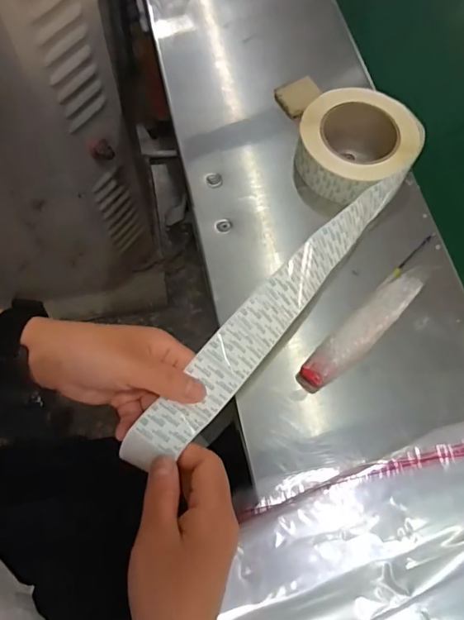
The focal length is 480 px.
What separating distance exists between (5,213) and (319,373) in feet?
2.19

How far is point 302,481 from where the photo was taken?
0.39 meters

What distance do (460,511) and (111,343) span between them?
0.965 feet

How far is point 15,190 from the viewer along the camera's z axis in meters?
0.78

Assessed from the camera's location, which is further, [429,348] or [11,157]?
[11,157]

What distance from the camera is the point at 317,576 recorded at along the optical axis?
1.153 ft

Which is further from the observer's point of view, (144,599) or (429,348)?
(429,348)

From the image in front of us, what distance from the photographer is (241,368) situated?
1.161 ft

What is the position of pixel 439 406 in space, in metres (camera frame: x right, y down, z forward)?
(0.178, 0.082, 0.411)

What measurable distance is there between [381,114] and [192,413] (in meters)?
0.37

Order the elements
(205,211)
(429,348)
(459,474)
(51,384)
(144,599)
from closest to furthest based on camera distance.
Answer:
(144,599) < (51,384) < (459,474) < (429,348) < (205,211)

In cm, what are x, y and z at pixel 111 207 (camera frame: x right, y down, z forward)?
(-24.0, -20.5, 96.0)

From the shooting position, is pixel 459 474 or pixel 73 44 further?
pixel 73 44

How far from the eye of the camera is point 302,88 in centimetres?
55.2

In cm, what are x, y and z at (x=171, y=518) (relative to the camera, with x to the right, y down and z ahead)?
(-3.5, 12.2, 28.1)

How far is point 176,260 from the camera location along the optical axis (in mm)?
1241

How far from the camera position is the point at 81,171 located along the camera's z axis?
79.8 cm

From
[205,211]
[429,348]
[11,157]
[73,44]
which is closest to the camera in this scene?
[429,348]

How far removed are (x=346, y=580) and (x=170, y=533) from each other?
0.519 feet

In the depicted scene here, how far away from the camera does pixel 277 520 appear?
37.1cm

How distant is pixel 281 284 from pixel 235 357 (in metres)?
0.08

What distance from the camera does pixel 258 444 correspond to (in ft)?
1.32

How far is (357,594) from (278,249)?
0.983ft
